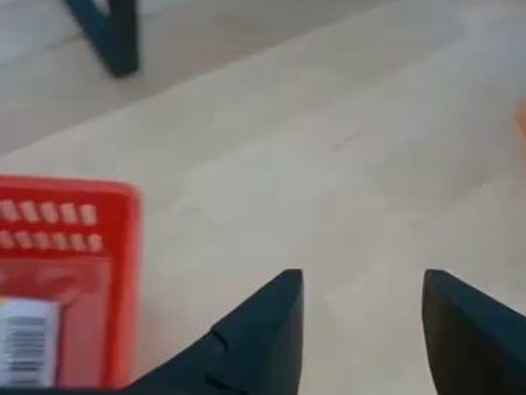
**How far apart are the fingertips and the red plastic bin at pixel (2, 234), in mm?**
165

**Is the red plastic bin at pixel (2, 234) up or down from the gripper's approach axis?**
down

